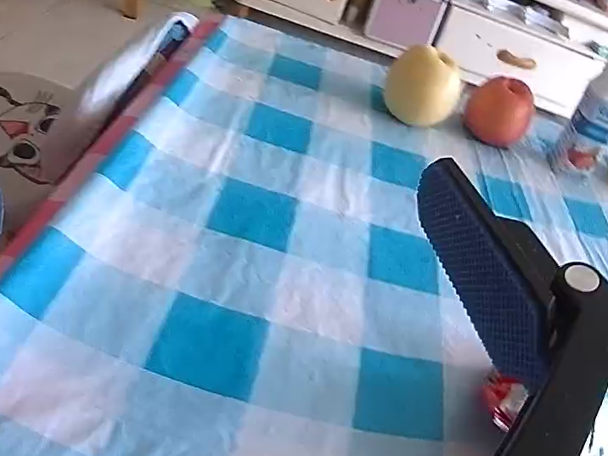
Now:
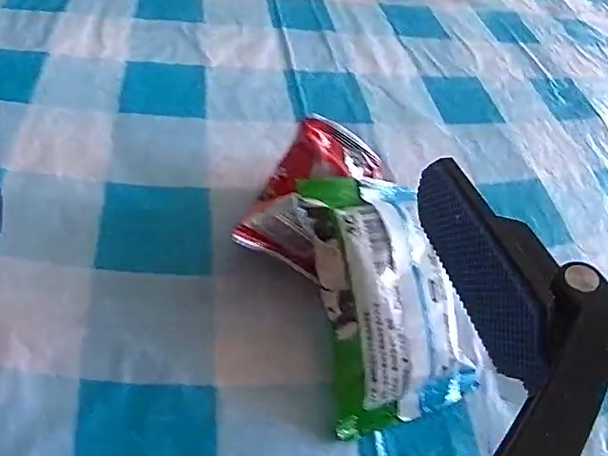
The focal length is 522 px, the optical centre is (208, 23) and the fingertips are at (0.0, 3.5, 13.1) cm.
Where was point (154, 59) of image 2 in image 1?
[392, 225]
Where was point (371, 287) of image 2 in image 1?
out of view
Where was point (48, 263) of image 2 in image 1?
[310, 419]
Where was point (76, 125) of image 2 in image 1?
[330, 284]
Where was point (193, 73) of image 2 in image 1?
[424, 246]
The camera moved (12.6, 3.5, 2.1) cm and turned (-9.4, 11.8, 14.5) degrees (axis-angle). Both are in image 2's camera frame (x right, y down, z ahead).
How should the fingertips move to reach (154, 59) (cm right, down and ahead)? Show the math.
Same point in image 1: (392, 225)
Lens distortion: too large to triangulate
Depth ≈ 36.9 cm
Right of the camera = (x - centre x) × depth / focal length = (154 - 208) × 36.9 / 522 = -3.8 cm
Down from the camera = (y - centre y) × depth / focal length = (59 - 23) × 36.9 / 522 = 2.5 cm
Offset = (right, down, depth) - fingertips = (-3.8, 2.5, 36.9) - (0.0, 3.5, 13.1) = (-3.8, -1.0, 23.8) cm
Would the fingertips close on that exact spot? no
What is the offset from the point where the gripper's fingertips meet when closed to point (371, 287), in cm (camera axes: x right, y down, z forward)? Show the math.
Same point in image 1: out of view, so can't triangulate
Depth ≈ 18.1 cm
Right of the camera ≈ 6.5 cm
Down from the camera ≈ 10.5 cm
Offset = (right, down, depth) - fingertips = (6.5, 10.5, 18.1) - (0.0, 3.5, 13.1) = (6.5, 7.0, 5.0) cm
Would the fingertips close on that exact spot? no
